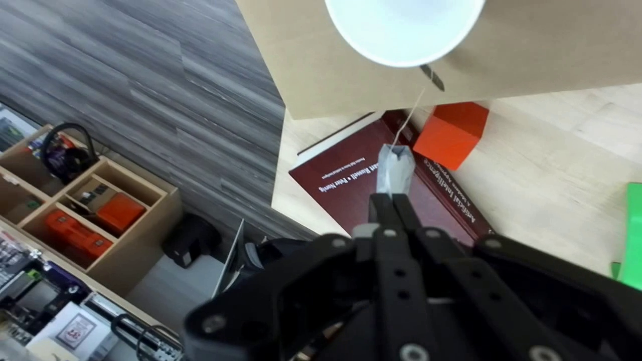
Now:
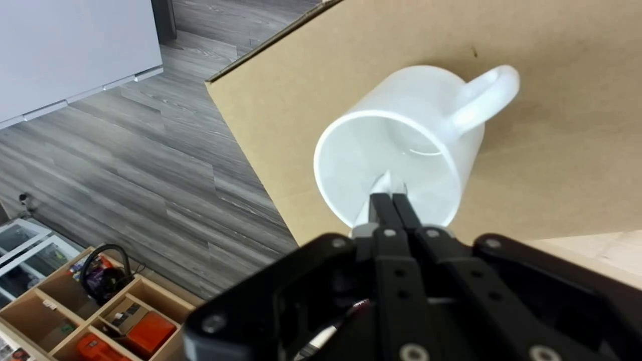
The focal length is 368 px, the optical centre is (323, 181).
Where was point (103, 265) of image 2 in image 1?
[64, 145]
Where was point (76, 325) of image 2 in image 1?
[42, 201]
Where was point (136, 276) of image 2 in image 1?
[101, 157]
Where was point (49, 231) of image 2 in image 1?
[0, 105]
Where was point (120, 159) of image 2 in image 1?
[72, 26]
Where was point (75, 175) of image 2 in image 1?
[22, 42]
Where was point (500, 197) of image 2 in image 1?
[504, 44]
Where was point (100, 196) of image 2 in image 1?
[53, 69]
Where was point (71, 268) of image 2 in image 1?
[29, 146]
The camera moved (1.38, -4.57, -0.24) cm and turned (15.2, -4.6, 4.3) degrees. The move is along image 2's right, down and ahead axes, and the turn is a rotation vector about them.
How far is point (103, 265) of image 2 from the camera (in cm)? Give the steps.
Match in image 1: (64, 145)
Lens distortion: small
Corrected for the turn = (64, 145) rotated by (-15.2, 4.6, -4.3) degrees = (104, 261)
Shift in y = 261 - 265 = -4 px, too small to triangulate
Depth ~ 307.8 cm
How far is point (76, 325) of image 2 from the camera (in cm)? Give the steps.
Match in image 1: (42, 201)
Lens distortion: small
Corrected for the turn = (42, 201) rotated by (-15.2, 4.6, -4.3) degrees = (78, 319)
Shift in y = 319 - 325 = -6 px, too small to triangulate
Depth ~ 271.1 cm
